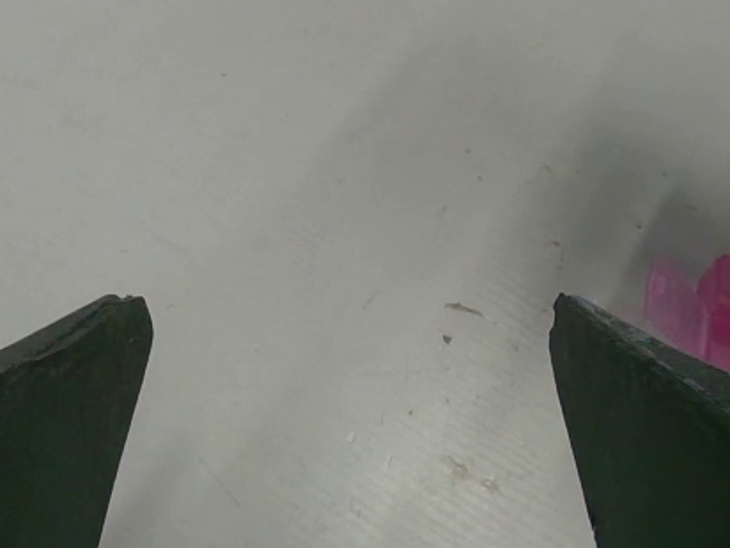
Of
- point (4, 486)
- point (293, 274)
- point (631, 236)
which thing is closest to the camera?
point (4, 486)

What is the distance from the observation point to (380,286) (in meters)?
0.305

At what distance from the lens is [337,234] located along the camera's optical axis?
31.5cm

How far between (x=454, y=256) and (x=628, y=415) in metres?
0.207

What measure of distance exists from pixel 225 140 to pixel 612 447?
26.1cm

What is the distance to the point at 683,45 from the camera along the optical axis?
1.268 ft

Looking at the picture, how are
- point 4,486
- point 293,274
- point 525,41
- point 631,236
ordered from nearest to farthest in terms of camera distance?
1. point 4,486
2. point 293,274
3. point 631,236
4. point 525,41

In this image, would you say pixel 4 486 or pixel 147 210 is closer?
pixel 4 486

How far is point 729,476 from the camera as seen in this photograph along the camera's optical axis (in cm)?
8.1

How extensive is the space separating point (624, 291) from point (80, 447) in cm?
25.6

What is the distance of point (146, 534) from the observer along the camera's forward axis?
0.830 ft

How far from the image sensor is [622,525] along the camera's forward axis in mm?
112

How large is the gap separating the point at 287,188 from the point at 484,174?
95 millimetres

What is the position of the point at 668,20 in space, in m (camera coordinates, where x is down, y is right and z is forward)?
(-0.146, 0.176, 0.395)

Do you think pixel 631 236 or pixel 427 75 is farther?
pixel 427 75

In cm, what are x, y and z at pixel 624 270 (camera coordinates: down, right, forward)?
(-0.2, 11.7, 31.7)

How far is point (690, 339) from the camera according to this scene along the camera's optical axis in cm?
28.7

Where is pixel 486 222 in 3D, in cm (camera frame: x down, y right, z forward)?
(-2.4, 5.6, 32.3)

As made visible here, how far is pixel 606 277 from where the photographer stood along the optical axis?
12.39 inches

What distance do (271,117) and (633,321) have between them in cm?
19.4

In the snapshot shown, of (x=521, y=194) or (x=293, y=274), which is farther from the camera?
(x=521, y=194)

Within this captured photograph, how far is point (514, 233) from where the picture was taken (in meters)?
0.322

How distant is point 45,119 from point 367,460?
226mm
